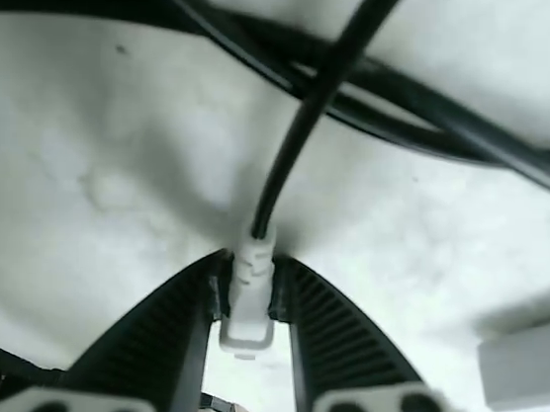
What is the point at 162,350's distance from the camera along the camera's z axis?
91 mm

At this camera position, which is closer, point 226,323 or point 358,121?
point 358,121

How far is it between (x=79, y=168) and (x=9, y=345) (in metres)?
0.17

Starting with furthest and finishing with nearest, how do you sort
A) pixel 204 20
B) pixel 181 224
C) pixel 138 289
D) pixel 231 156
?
pixel 138 289, pixel 181 224, pixel 231 156, pixel 204 20

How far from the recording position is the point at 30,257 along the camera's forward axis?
0.15m

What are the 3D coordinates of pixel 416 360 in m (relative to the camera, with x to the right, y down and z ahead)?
(0.049, 0.053, 0.154)

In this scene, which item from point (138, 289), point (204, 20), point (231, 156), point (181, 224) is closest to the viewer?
point (204, 20)

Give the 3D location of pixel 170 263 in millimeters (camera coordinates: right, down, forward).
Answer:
(-32, 17, 135)

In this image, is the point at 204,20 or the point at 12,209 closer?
the point at 204,20

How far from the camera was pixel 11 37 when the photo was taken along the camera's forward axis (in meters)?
0.08

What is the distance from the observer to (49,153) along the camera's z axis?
0.350 ft

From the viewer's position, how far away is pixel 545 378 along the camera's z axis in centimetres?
11.1

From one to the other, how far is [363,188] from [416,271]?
0.108 feet

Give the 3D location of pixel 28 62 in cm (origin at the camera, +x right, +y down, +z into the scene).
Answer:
(-4.8, -2.8, 8.7)

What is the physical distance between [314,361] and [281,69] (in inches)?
2.26

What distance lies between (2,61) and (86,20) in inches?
0.94

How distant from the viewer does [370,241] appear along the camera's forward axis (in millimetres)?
109

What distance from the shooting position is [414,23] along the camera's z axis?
67mm

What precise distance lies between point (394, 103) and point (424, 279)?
0.195 ft

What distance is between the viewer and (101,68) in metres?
0.08

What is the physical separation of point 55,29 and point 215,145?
1.39 inches

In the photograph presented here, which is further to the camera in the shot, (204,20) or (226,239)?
(226,239)

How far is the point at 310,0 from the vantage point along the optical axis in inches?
2.65
